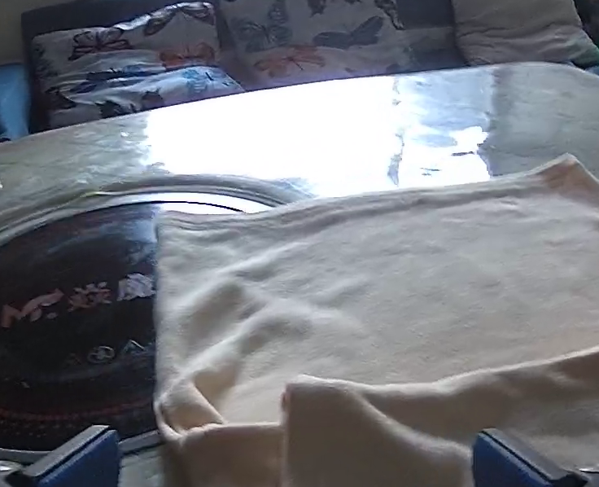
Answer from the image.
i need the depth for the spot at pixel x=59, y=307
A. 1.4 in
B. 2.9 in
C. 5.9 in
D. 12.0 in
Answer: D
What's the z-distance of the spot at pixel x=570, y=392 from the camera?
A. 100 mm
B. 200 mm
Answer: B
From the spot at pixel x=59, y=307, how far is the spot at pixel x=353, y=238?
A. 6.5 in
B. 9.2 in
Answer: A
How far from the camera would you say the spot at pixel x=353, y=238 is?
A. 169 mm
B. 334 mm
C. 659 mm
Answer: B
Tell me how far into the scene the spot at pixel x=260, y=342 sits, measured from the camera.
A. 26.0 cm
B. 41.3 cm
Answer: A
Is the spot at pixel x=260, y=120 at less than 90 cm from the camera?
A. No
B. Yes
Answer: B
